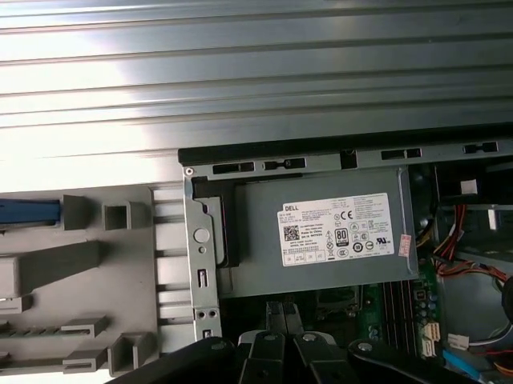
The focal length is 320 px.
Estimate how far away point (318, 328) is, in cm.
35.0
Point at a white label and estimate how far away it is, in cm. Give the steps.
Position in the image: (342, 228)
Edges: (280, 235), (390, 223)
Span in pixels = √((390 − 280)² + (235 − 223)²) = 111 px
True span ≈ 7.6 cm
Depth = focal length × true span ÷ span in pixels = 320 × 7.6 ÷ 111 = 21.9 cm
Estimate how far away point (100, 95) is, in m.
0.375
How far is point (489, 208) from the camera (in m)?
0.295
